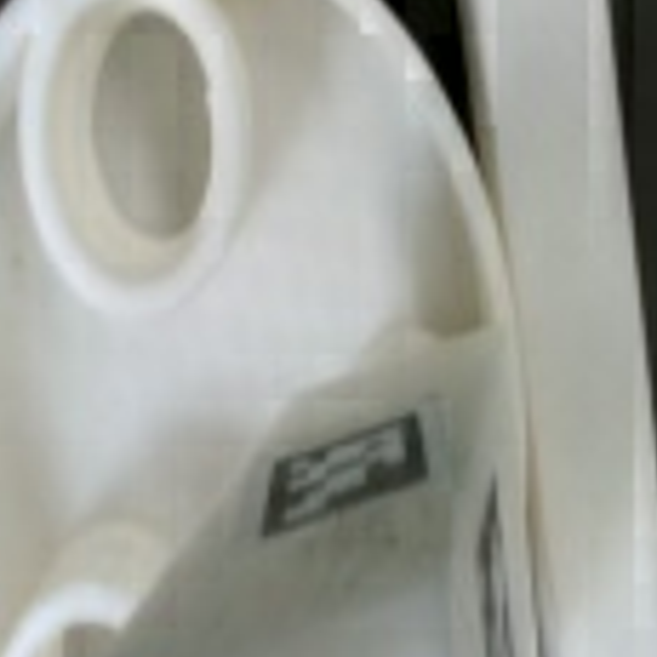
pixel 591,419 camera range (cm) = 14.4
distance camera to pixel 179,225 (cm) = 16.6
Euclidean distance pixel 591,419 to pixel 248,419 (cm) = 6.3
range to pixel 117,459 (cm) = 17.0
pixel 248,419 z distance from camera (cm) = 16.9
